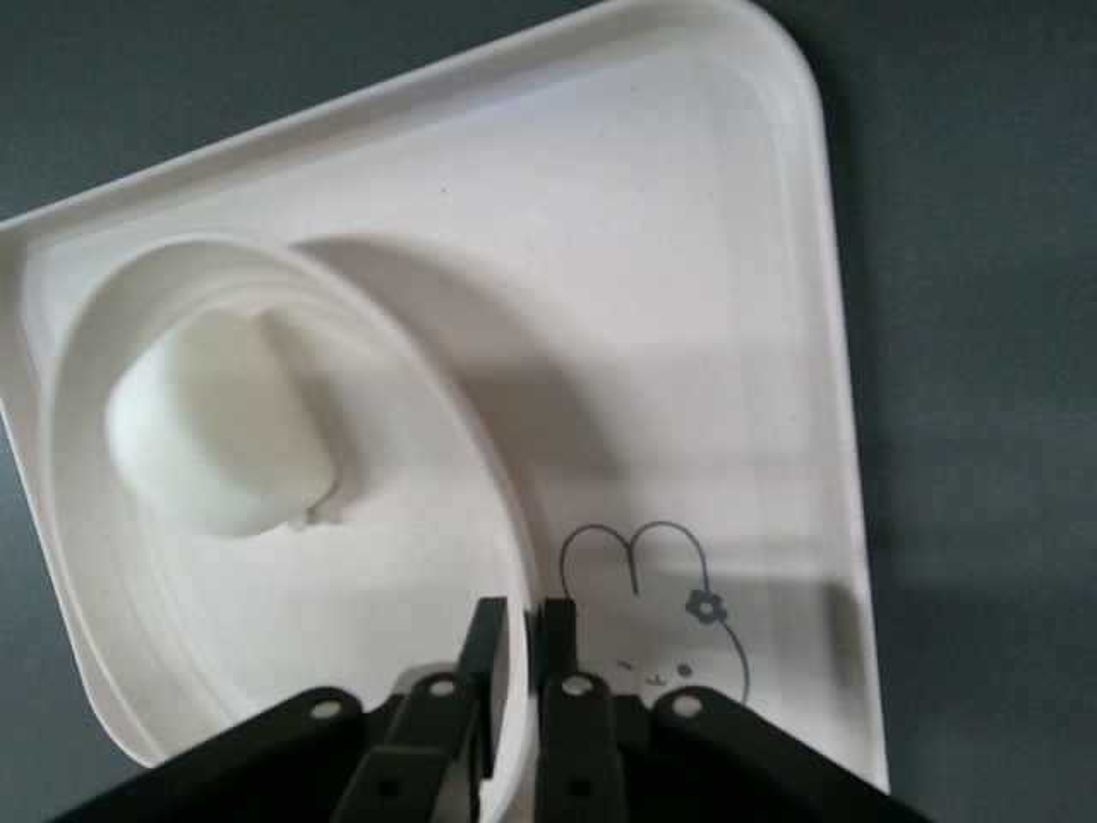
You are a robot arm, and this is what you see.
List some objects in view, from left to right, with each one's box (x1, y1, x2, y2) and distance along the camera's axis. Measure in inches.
- white rectangular tray: [0, 0, 886, 787]; 6.5 in
- white rounded object: [41, 233, 538, 821]; 9.3 in
- white rounded object: [106, 309, 336, 537]; 6.8 in

